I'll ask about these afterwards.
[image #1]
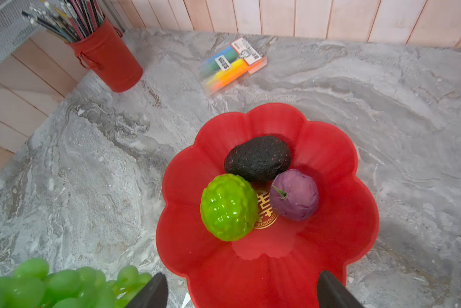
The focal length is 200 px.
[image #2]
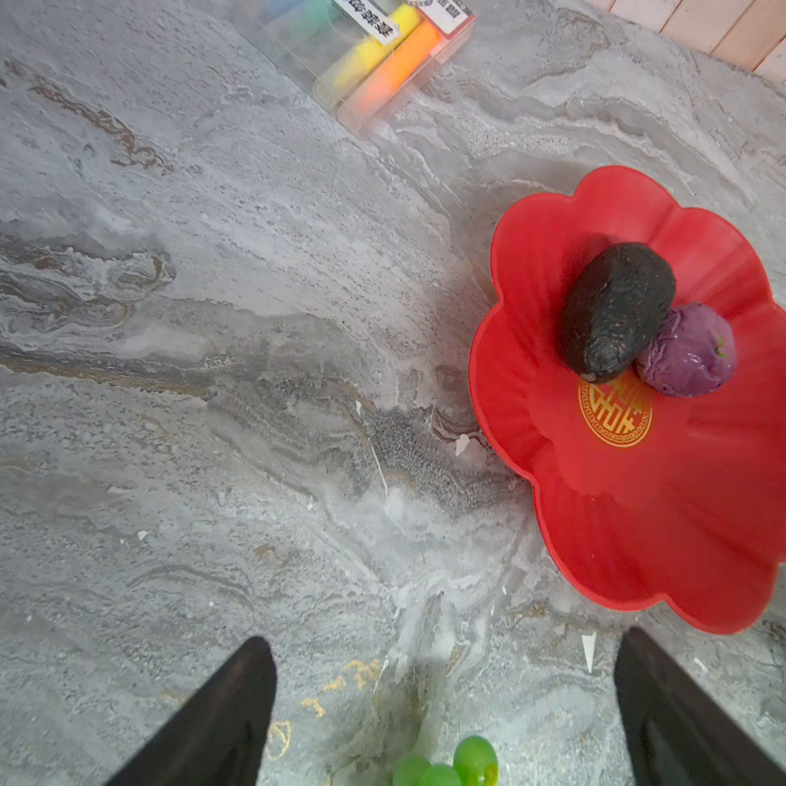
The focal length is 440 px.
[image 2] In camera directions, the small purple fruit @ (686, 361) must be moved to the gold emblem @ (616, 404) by 3.0 cm to the left, 2.4 cm down and 3.0 cm forward.
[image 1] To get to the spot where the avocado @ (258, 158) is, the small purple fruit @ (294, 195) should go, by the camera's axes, 3.8 cm to the left, 4.0 cm up and 3.3 cm forward.
